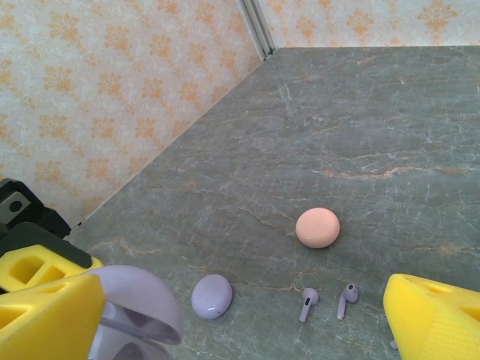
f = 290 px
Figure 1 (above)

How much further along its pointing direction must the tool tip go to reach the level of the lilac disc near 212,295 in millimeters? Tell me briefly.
Approximately 167 mm.
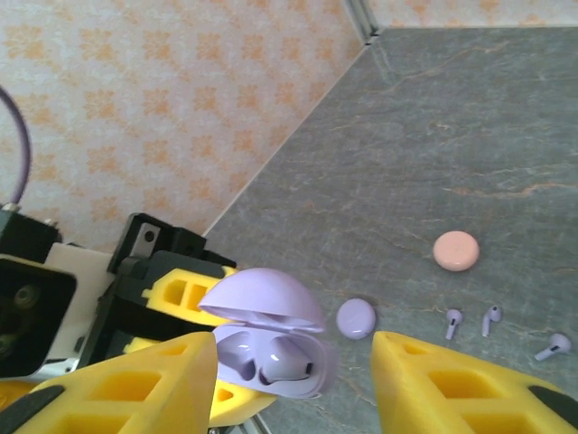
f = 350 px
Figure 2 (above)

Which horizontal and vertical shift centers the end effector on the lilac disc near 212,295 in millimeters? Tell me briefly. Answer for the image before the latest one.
I'd say 34 mm to the left and 189 mm down.
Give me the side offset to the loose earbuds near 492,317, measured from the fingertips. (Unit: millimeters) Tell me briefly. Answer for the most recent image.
About 206 mm to the right.
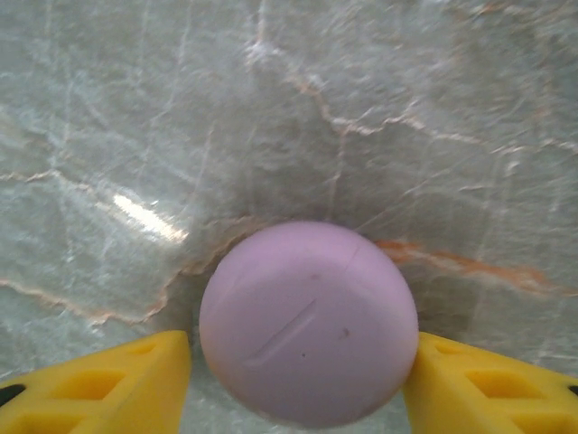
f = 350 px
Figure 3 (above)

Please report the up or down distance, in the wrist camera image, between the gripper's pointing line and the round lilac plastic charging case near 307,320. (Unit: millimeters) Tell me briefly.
Shift 22 mm up to line up.
